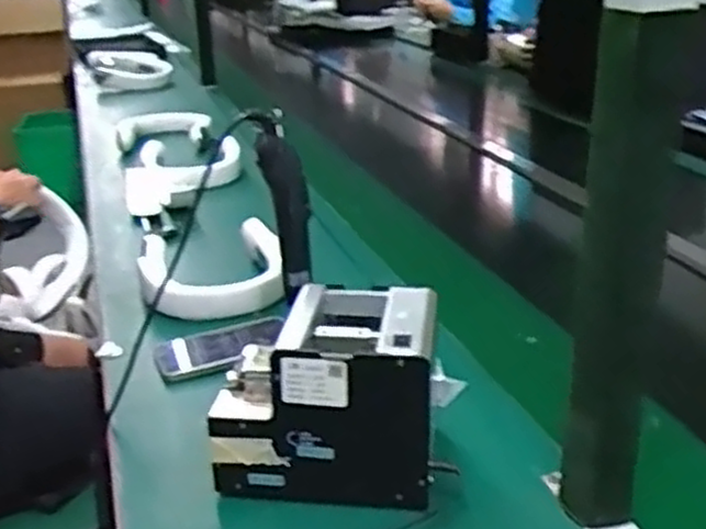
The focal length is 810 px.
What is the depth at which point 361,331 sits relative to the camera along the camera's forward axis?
26.89 inches

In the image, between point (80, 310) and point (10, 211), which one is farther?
point (80, 310)

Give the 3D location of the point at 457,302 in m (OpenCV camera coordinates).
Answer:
(0.153, 0.056, 1.188)

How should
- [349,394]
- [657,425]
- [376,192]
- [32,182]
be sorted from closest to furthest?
1. [349,394]
2. [657,425]
3. [32,182]
4. [376,192]

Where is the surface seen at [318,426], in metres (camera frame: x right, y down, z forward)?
(-0.027, 0.129, 0.647)

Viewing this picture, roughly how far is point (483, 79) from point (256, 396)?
2213 millimetres

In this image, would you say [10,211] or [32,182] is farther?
[32,182]

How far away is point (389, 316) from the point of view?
670 millimetres

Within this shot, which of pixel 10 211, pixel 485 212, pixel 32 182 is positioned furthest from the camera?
pixel 485 212

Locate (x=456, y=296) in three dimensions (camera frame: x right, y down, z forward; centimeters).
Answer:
(15.2, 4.8, 119.1)

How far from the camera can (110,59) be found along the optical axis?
2456 mm

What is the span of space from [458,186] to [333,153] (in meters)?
0.970

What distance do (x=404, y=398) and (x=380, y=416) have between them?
2.5cm

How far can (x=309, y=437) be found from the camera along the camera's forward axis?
0.652 meters

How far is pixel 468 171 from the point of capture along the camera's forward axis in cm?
226.2

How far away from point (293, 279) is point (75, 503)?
490mm

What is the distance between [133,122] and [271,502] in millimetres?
1244

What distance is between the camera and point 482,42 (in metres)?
2.702

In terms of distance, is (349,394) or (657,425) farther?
(657,425)

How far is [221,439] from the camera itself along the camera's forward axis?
669mm

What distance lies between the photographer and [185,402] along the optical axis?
2.716ft

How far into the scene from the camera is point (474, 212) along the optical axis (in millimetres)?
2336

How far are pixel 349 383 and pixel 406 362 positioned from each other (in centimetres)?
4.8
